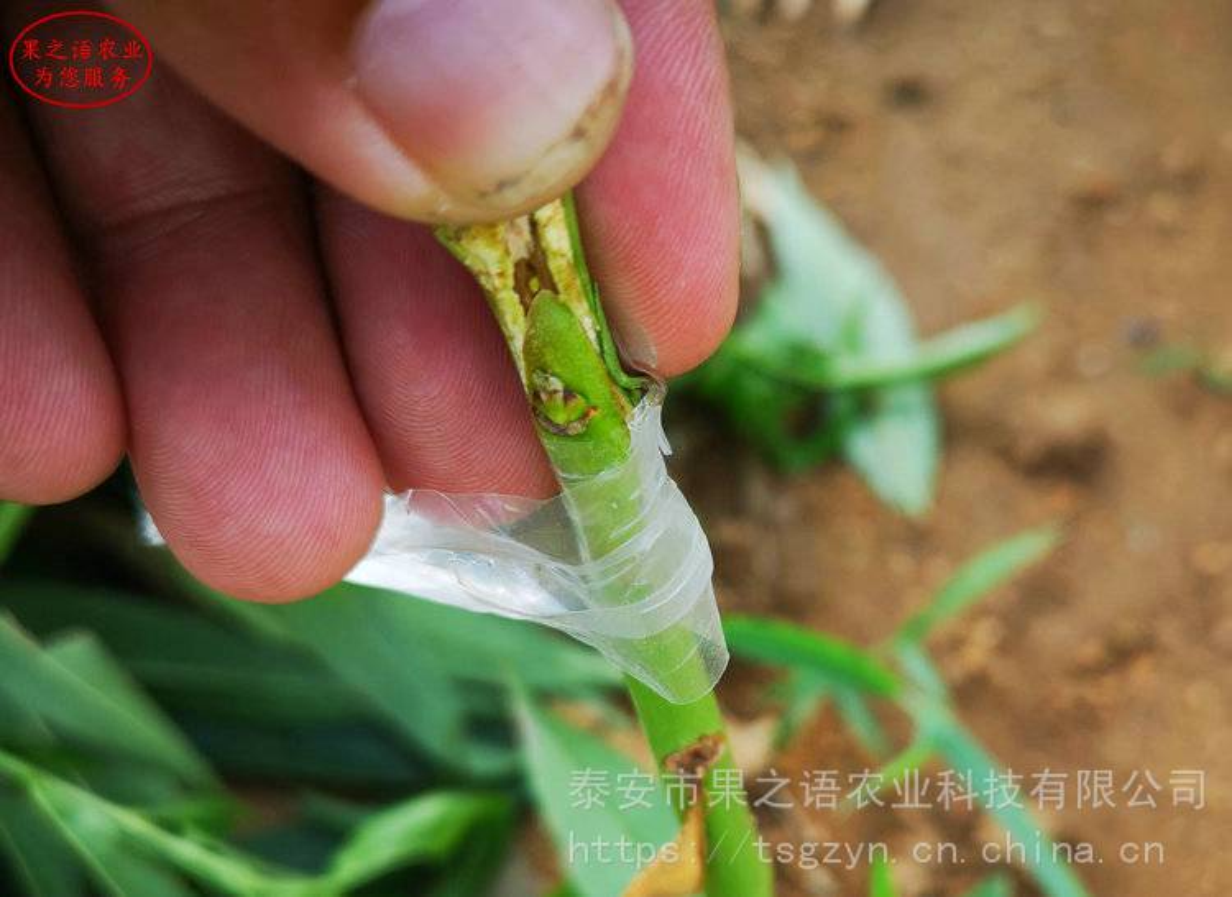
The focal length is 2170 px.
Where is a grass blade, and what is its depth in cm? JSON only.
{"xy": [919, 358], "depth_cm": 29.2}
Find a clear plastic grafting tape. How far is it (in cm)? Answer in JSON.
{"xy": [574, 564], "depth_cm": 18.1}
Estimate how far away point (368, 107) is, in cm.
15.1
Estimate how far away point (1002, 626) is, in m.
0.278
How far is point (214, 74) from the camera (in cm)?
15.2
